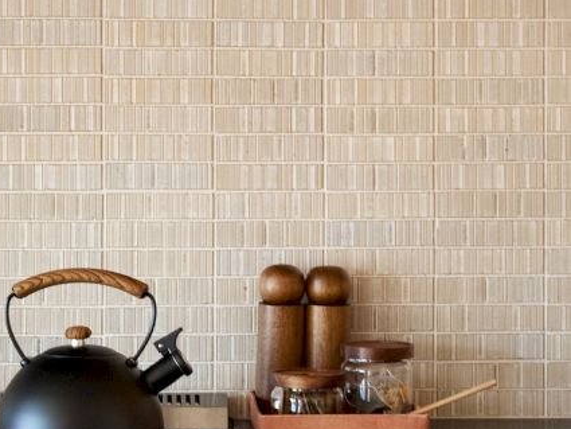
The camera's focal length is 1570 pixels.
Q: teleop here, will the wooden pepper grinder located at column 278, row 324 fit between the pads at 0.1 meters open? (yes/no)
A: Yes.
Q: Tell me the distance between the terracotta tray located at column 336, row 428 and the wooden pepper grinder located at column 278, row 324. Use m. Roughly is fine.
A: 0.2 meters.
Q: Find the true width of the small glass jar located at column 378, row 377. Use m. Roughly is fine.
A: 0.1 meters.
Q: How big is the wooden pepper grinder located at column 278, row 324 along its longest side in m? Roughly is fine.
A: 0.2 meters.
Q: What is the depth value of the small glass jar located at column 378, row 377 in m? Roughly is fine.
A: 2.1 meters.
